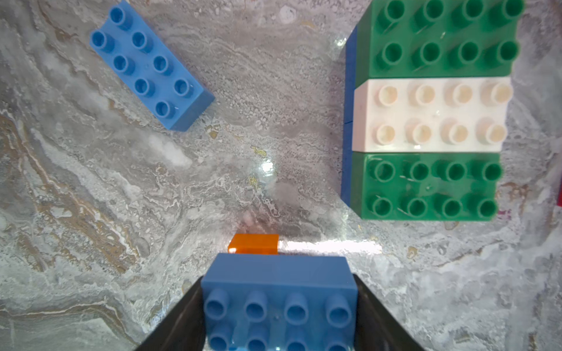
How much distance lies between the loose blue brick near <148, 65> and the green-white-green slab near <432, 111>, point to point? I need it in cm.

15.1 cm

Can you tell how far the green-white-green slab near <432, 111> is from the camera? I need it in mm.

91 mm

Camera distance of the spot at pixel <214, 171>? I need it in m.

0.138 m

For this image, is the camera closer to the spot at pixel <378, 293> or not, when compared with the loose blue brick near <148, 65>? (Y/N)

N

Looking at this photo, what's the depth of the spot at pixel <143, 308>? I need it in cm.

15.4 cm

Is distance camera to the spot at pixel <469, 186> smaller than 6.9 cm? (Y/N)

N

